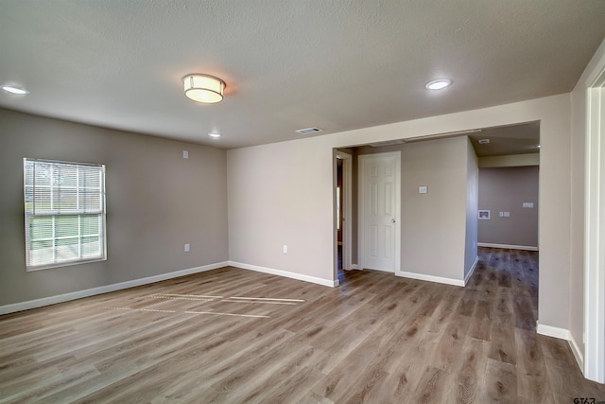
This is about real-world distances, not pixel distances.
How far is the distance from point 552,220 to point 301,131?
3101 millimetres

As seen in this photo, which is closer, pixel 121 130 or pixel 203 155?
pixel 121 130

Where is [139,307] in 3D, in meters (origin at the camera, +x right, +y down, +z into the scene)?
(-2.06, 1.33, 3.52)

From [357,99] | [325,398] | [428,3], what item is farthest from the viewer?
[357,99]

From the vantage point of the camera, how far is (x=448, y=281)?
4426mm

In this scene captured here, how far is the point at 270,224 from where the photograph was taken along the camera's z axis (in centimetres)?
515

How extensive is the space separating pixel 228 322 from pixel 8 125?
340cm

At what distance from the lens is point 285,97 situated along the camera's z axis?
2.76 meters

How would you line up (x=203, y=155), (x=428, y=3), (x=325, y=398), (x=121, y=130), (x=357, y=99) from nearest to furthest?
(x=428, y=3) < (x=325, y=398) < (x=357, y=99) < (x=121, y=130) < (x=203, y=155)

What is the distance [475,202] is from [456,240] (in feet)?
6.63

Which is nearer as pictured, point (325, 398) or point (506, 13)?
point (506, 13)

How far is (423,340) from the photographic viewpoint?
8.79 feet

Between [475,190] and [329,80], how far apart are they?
4.93 meters

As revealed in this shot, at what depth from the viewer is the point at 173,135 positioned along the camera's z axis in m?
4.42

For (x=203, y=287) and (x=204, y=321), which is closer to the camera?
(x=204, y=321)

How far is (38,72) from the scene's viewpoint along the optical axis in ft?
7.16

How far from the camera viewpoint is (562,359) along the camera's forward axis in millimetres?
2330

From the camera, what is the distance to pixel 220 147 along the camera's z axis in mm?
5410

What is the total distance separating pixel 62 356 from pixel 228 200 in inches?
145

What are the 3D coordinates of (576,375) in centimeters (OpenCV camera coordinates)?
(209, 132, 212)

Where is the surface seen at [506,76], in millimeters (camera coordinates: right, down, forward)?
(1652, -1020, 2258)

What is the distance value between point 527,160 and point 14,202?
30.7ft

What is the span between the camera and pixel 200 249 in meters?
5.27
